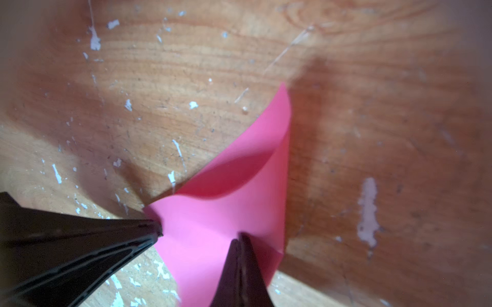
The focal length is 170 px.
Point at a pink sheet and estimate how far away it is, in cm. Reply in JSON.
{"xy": [213, 228], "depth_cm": 10.0}
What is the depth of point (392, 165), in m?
0.063
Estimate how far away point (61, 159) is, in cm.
15.8
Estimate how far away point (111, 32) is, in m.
0.102
